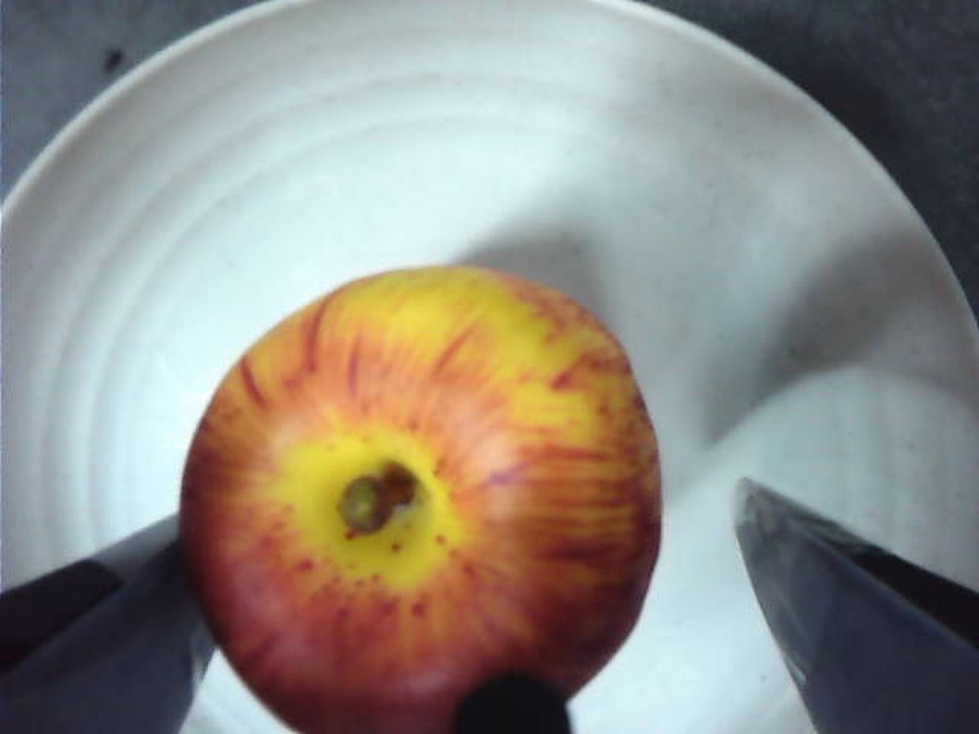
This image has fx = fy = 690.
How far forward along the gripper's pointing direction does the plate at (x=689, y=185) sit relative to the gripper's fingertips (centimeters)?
2.7 cm.

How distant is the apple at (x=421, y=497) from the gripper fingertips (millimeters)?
Distance is 48 mm.

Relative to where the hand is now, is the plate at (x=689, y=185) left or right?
The plate at (x=689, y=185)? right.

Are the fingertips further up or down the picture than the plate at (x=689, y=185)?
In the picture, the fingertips appear further down.

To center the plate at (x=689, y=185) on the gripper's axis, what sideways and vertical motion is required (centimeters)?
The gripper should go 3.8 cm to the right and 5.6 cm up.

